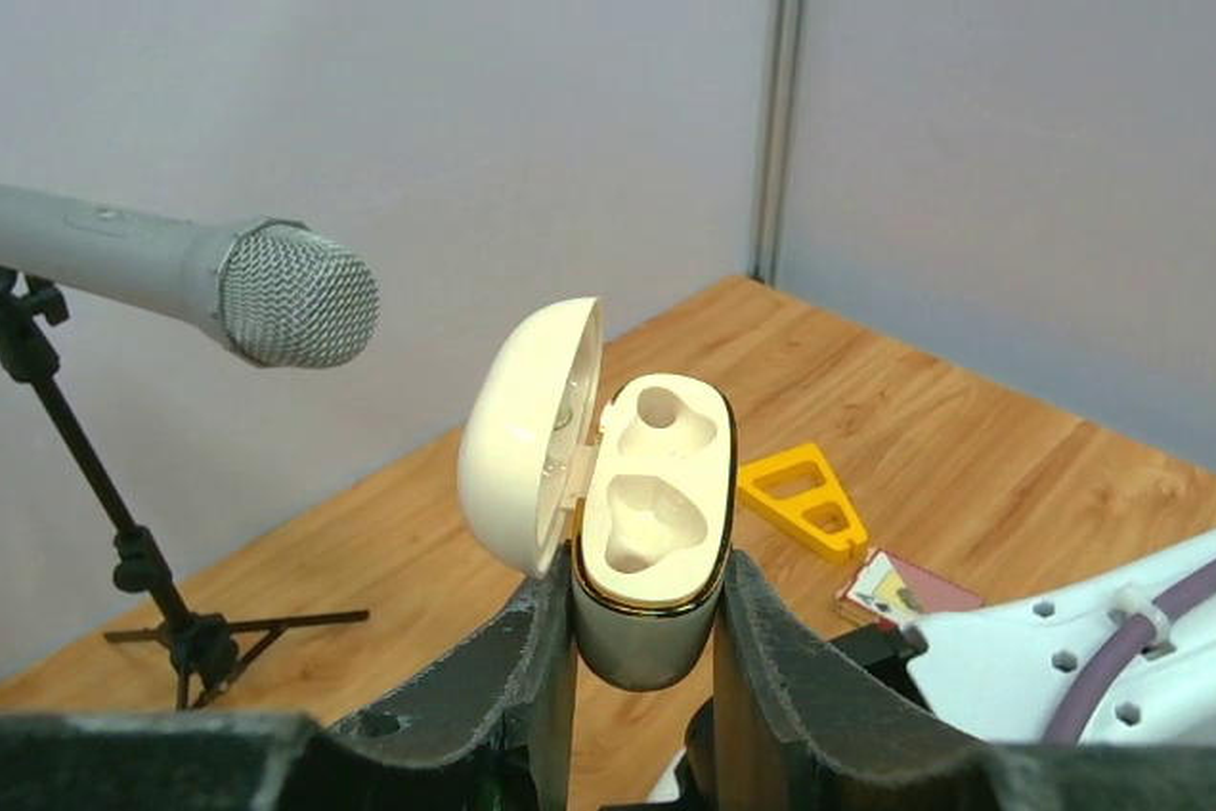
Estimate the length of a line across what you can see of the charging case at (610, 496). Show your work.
Physical size ≈ 4.2 cm
Opposite edges: (478, 395), (721, 581)
Size in pixels = √((721 − 478)² + (581 − 395)²) = 306 px
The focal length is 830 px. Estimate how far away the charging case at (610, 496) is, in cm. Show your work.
Depth = focal length × physical size ÷ size in pixels = 830 × 4.2 ÷ 306 = 11.4 cm
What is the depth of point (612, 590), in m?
0.111
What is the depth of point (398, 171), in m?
0.640
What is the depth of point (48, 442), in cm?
53.9
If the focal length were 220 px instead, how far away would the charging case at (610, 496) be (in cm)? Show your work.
Depth = focal length × physical size ÷ size in pixels = 220 × 4.2 ÷ 306 = 3.0 cm
